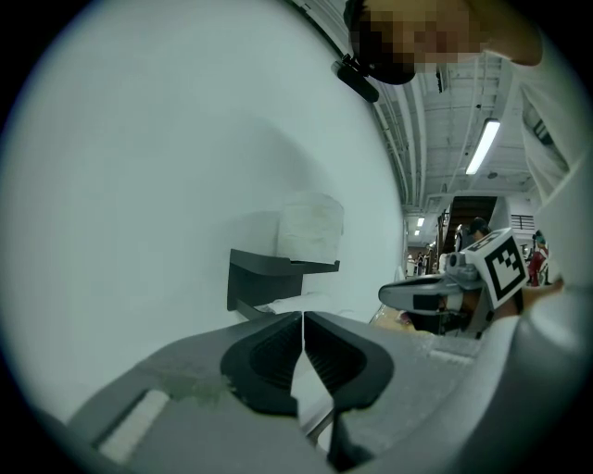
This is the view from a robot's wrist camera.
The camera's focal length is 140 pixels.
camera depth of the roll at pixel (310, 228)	18.8 centimetres
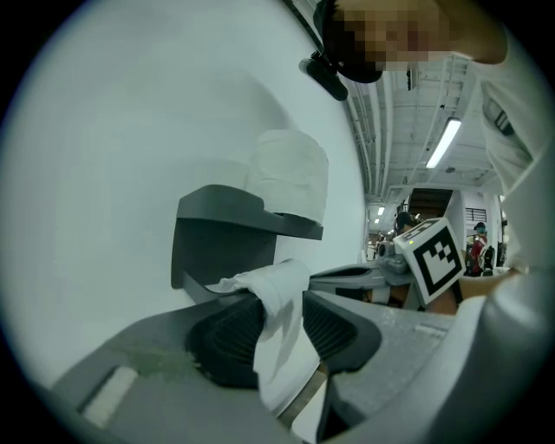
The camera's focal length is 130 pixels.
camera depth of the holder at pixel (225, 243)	16.4 centimetres
